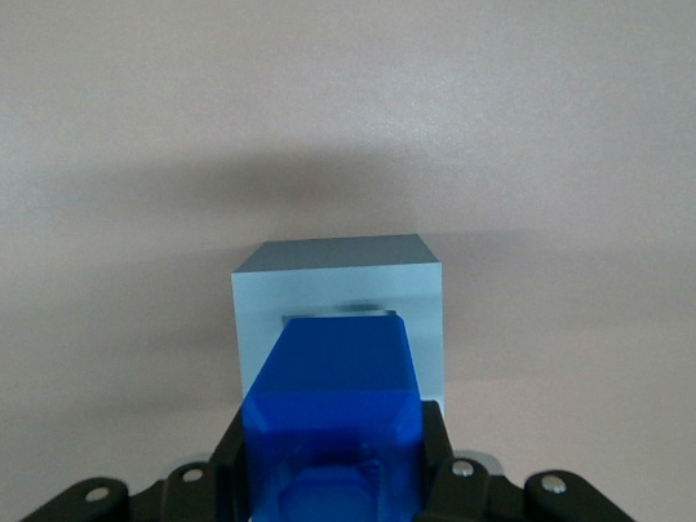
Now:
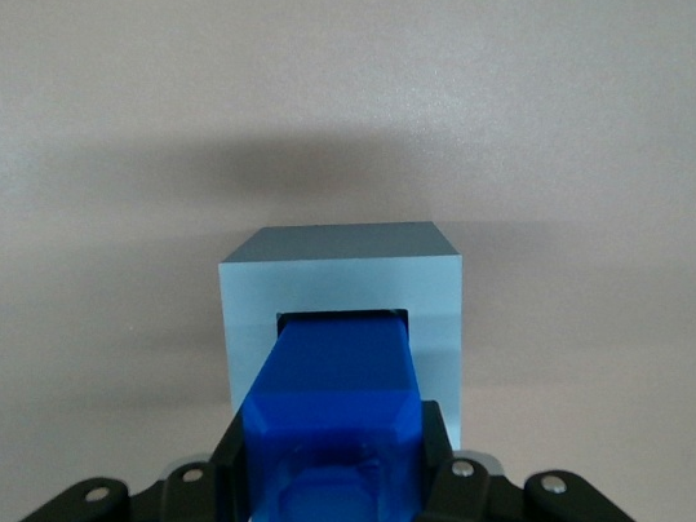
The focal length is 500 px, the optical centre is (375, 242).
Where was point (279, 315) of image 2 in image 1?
[284, 319]
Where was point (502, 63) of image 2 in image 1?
[472, 94]
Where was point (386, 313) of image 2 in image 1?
[380, 315]
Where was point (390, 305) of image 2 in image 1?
[383, 308]
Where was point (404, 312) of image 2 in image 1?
[395, 314]
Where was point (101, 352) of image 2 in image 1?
[115, 363]
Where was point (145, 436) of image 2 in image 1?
[156, 440]
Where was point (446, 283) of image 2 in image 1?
[427, 287]
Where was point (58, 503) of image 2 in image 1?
on the gripper
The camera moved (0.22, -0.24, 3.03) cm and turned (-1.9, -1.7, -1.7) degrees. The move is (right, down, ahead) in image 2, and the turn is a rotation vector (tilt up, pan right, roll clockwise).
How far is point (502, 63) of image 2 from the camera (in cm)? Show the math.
In image 1: (472, 94)
Lens distortion: small
With the camera's turn undone = (472, 94) rotated by (1.9, 1.7, 1.7) degrees = (493, 78)
Disparity in y = 78 - 63 = 15 px
Pixels from centre = 78 - 242 = -164 px
Depth = (focal length · move down - pixels from centre · move ahead) / disparity = (500 · (-0.24) - (-164) · 3.03) / 15 = (-120 - (-496.92)) / 15 = 376.92 / 15 = 25.1 cm
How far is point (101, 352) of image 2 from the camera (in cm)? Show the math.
In image 1: (115, 363)
Lens distortion: small
With the camera's turn undone = (115, 363) rotated by (1.9, 1.7, 1.7) degrees = (132, 337)
Disparity in x = 132 - 101 = 31 px
Pixels from centre = 132 - 375 = -243 px
Depth = (focal length · move right - pixels from centre · move ahead) / disparity = (500 · 0.22 - (-243) · 3.03) / 31 = (110 - (-736.29)) / 31 = 846.29 / 31 = 27.3 cm
